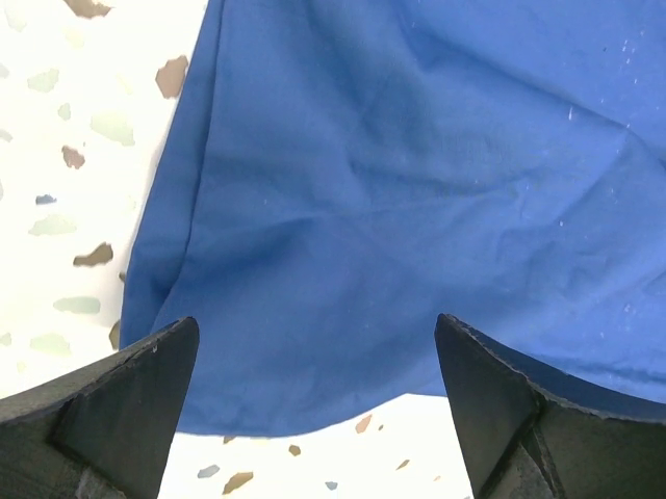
Give me the range from the camera to the cloth near (416,187). Measure in inches.

9.9

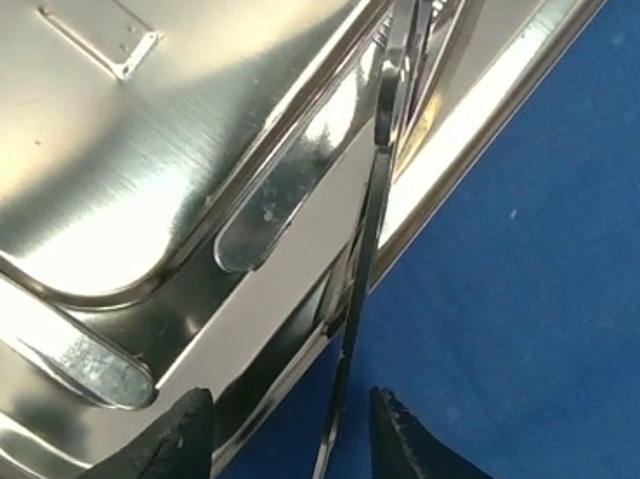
Give me the range from the camera to point (352,223). Measure in inches.

6.0

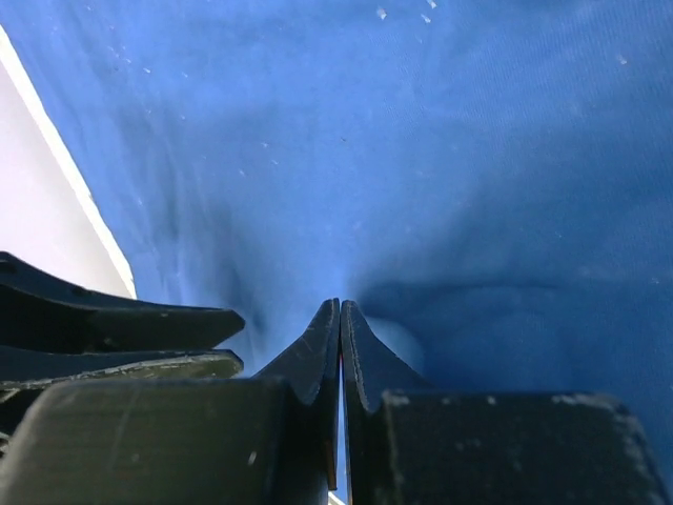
Give me the range from the camera to the cloth near (473,158). Measure in inches.

4.2

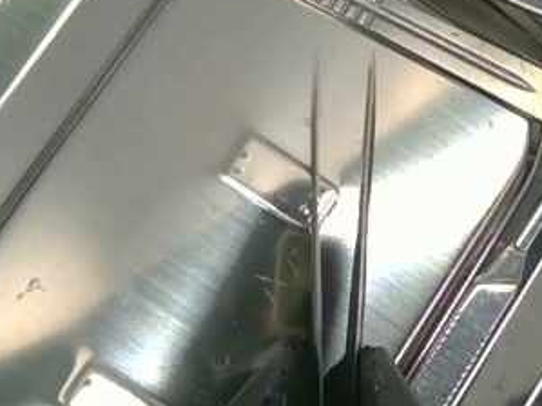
Give me the range from the camera to point (33,309). Measure in inches.

6.1

